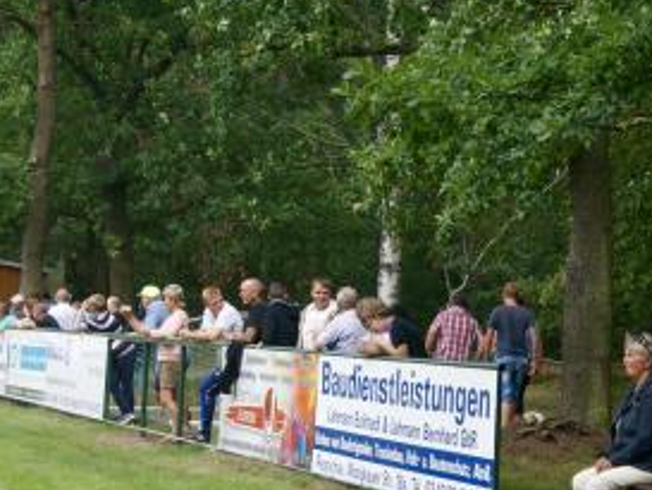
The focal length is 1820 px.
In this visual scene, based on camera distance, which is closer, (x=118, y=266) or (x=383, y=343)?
(x=383, y=343)

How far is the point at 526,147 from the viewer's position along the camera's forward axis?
12.1 metres

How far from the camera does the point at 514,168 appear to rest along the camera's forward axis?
40.5 feet

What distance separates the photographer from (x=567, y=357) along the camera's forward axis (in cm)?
2117

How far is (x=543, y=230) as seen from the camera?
148 ft

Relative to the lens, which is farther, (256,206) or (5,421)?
(256,206)

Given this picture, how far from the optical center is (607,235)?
21.0 metres

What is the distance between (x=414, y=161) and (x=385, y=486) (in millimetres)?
2770

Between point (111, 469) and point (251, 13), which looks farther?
point (251, 13)

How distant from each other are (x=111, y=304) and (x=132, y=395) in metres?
3.57

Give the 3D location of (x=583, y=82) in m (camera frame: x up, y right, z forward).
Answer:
(1.05, 1.67, 11.89)

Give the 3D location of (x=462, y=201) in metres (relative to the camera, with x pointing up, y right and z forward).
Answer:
(0.31, 0.97, 13.08)

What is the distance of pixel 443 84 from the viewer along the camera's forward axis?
41.6 feet

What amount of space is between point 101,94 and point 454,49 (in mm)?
25256

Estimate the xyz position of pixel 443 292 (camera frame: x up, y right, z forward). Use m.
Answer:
(-1.56, 3.82, 59.40)

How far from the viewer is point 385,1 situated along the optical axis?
25435mm

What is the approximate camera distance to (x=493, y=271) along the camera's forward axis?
48.4 m

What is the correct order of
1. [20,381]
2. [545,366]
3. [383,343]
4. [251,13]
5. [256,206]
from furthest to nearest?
[545,366] → [256,206] → [20,381] → [251,13] → [383,343]

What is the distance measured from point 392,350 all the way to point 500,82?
15.7ft

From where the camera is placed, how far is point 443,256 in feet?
145

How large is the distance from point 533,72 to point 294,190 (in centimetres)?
2584

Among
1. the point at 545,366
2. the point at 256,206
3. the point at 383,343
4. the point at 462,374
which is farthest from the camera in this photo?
the point at 545,366

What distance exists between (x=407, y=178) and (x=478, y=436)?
98.0 inches
